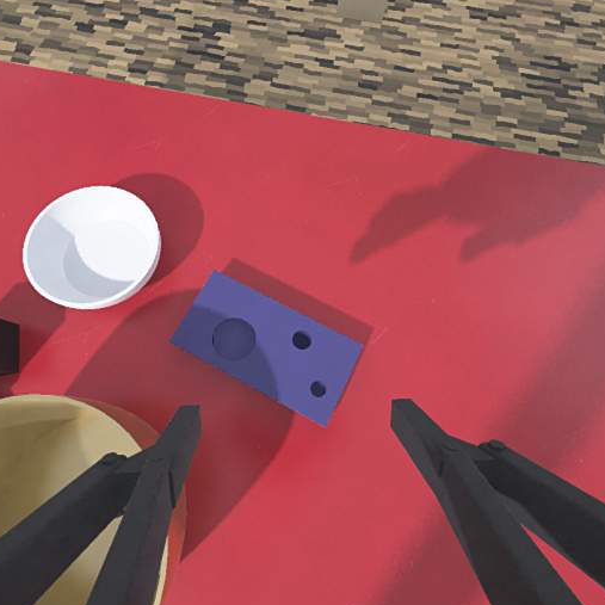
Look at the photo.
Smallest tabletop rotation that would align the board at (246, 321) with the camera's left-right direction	27 deg
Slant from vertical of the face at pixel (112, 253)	90 deg
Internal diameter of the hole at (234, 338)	34 mm
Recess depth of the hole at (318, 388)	7 mm
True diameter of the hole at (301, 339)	15 mm
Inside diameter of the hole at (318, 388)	12 mm
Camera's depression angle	72 deg
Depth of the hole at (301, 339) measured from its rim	13 mm
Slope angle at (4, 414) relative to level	86 deg
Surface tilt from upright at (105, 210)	42 deg
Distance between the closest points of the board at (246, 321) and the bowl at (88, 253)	40 mm
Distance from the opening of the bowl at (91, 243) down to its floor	25 mm
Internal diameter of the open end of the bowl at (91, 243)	100 mm
